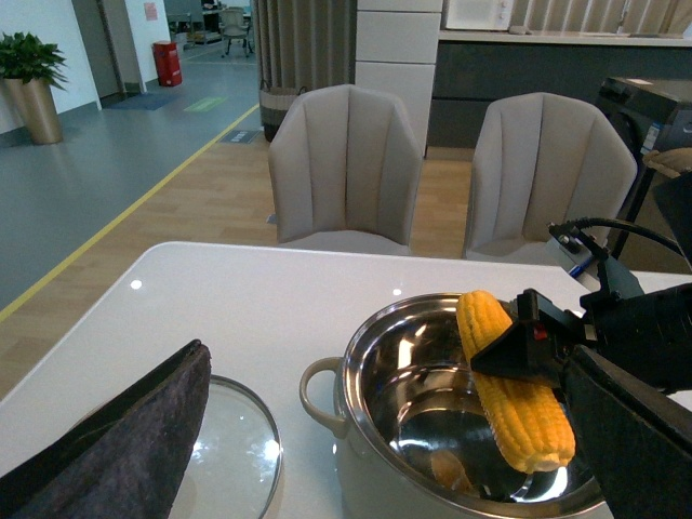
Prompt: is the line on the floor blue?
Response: no, the line on the floor is yellow.

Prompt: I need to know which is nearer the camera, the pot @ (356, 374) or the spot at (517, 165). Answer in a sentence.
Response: It looks like the pot @ (356, 374) is nearer.

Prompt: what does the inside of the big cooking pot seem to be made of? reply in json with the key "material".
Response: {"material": "metal"}

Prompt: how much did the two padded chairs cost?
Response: can't tell, since nothing in the photo shows what they cost.

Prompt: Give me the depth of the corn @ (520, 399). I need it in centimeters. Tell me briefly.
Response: Roughly 27.9 cm from the viewpoint.

